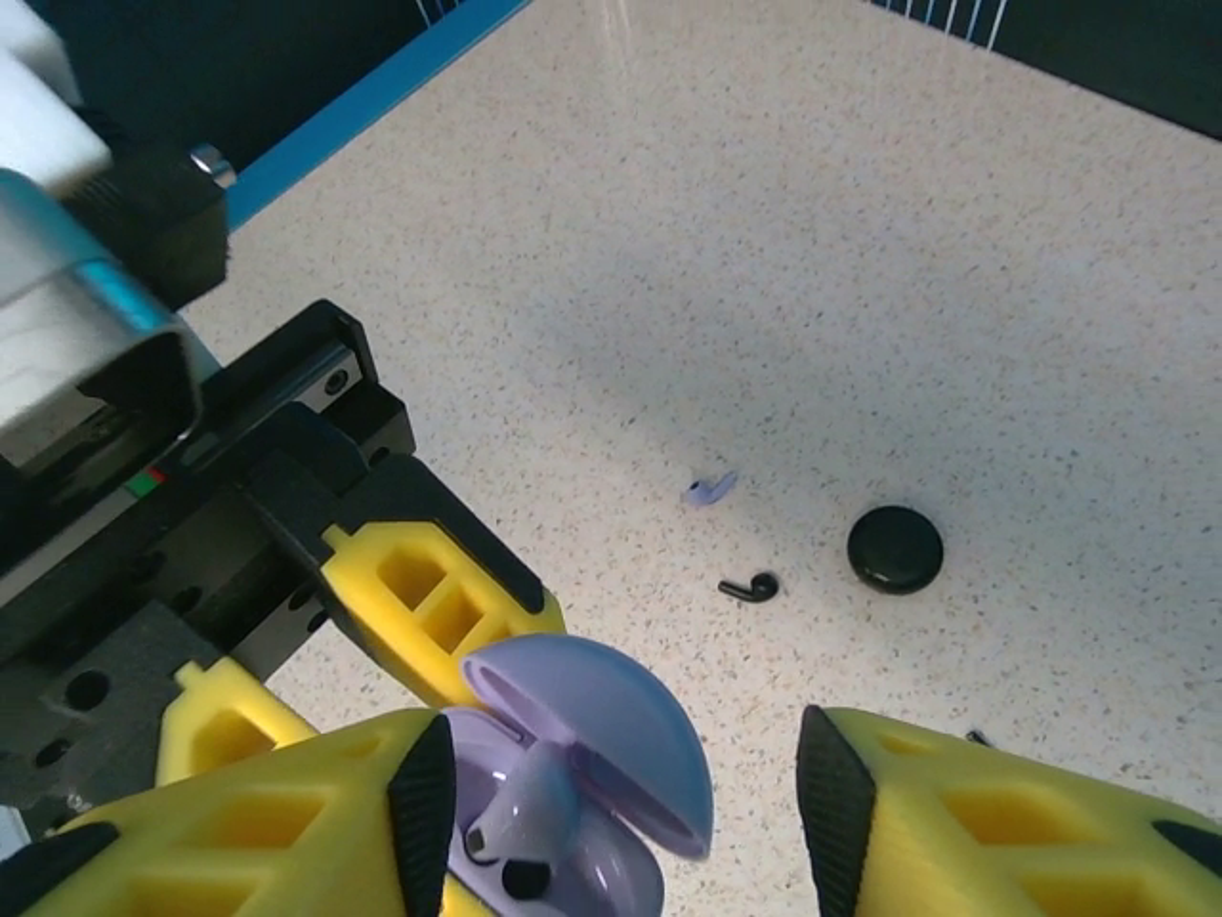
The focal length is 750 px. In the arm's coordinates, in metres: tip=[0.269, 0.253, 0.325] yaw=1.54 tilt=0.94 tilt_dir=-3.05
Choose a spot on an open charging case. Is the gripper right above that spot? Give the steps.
Open charging case: at (592, 736)
Where the gripper would land: (644, 759)
Gap right in the picture ~ -0.008 m
Gap up in the picture ~ 0.003 m
Picture right, in the arm's axes = (cos(yaw), sin(yaw)) = (cos(1.54), sin(1.54)) = (0.031, 1.000)
Picture up, in the arm's axes = (-sin(yaw), cos(yaw)) = (-1.000, 0.031)
Move = gap right * picture right + gap up * picture up = -0.008 * (0.031, 1.000) + 0.003 * (-1.000, 0.031) = (-0.003, -0.008) m
Goal = tip + move = (0.269, 0.253) + (-0.003, -0.008) = (0.266, 0.245) m
Distance to move = sqrt((-0.003)**2 + (-0.008)**2) = 0.009 m
Lined up (within 0.02 m)? 0.009 < 0.02, so yes
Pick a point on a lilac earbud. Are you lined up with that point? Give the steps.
Lilac earbud: at (709, 486)
Where the gripper would land: (644, 759)
Gap right in the picture ~ 0.001 m
Gap up in the picture ~ 0.184 m
Picture right, in the arm's axes = (cos(yaw), sin(yaw)) = (cos(1.54), sin(1.54)) = (0.031, 1.000)
Picture up, in the arm's axes = (-sin(yaw), cos(yaw)) = (-1.000, 0.031)
Move = gap right * picture right + gap up * picture up = 0.001 * (0.031, 1.000) + 0.184 * (-1.000, 0.031) = (-0.184, 0.007) m
Goal = tip + move = (0.269, 0.253) + (-0.184, 0.007) = (0.085, 0.260) m
Distance to move = sqrt((-0.184)**2 + 0.007**2) = 0.184 m
Lined up (within 0.02 m)? 0.184 >= 0.02, so no
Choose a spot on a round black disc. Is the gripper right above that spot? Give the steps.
Round black disc: at (896, 549)
Where the gripper would land: (644, 759)
Gap right in the picture ~ 0.098 m
Gap up in the picture ~ 0.130 m
Picture right, in the arm's axes = (cos(yaw), sin(yaw)) = (cos(1.54), sin(1.54)) = (0.031, 1.000)
Picture up, in the arm's axes = (-sin(yaw), cos(yaw)) = (-1.000, 0.031)
Move = gap right * picture right + gap up * picture up = 0.098 * (0.031, 1.000) + 0.130 * (-1.000, 0.031) = (-0.127, 0.102) m
Goal = tip + move = (0.269, 0.253) + (-0.127, 0.102) = (0.142, 0.355) m
Distance to move = sqrt((-0.127)**2 + 0.102**2) = 0.163 m
Lined up (within 0.02 m)? 0.163 >= 0.02, so no
